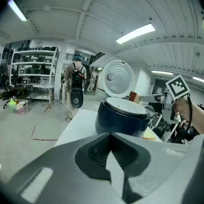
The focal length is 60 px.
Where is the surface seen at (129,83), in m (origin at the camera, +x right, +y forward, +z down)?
(0.207, 0.440, -0.141)

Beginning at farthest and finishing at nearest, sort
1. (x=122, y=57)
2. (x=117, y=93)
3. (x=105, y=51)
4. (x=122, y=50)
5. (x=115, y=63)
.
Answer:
(x=122, y=57), (x=105, y=51), (x=122, y=50), (x=117, y=93), (x=115, y=63)

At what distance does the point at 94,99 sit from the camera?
11.972ft

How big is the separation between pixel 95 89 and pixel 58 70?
3208 millimetres

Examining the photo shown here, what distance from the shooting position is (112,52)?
2.745 meters

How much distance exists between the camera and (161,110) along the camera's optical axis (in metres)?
0.191

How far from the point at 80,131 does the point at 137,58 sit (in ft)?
12.826

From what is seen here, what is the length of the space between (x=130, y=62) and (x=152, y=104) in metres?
4.308

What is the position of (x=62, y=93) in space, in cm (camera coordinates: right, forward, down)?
(-144.4, 210.1, -31.2)

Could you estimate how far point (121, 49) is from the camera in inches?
90.83

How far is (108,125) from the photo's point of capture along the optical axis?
22.7 cm

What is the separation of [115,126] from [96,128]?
125 millimetres

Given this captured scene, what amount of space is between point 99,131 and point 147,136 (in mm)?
354

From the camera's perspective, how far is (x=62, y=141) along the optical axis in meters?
0.252

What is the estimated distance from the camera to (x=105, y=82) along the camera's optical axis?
1.276 ft

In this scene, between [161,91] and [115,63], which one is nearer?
[115,63]

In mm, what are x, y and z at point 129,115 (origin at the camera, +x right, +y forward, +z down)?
(96, 201, 47)

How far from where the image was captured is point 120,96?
44.2 cm

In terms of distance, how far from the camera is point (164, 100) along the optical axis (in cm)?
16.2

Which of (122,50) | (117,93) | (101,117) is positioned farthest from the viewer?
(122,50)

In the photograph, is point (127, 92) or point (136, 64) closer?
point (127, 92)

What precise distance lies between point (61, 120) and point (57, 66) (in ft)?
7.099
